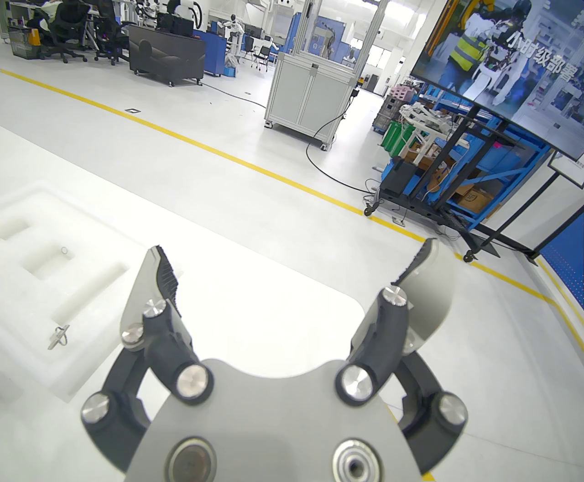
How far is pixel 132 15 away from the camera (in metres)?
3.969

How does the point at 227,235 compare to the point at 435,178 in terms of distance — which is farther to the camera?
the point at 435,178

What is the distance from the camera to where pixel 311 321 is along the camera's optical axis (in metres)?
0.361

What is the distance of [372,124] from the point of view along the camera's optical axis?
514.5cm

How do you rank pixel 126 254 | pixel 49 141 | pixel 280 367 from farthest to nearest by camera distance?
pixel 49 141 > pixel 126 254 > pixel 280 367

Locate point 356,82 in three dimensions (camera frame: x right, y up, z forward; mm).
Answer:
(848, 1728, 2381)

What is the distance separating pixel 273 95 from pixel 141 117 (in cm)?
150.0

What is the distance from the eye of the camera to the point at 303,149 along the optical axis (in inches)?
104.04

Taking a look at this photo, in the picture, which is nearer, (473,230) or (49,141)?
(49,141)

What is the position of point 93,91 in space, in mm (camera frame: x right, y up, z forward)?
(-2235, 1729, 2456)

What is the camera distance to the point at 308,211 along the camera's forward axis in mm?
1677

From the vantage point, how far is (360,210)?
1914mm

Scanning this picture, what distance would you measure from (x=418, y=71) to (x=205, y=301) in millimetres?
1952

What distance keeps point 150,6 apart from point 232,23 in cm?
352.9

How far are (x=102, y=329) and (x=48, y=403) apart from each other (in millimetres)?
88

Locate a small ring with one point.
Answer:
(65, 250)

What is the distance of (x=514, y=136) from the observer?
64.86 inches

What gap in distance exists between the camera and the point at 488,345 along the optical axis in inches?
46.65
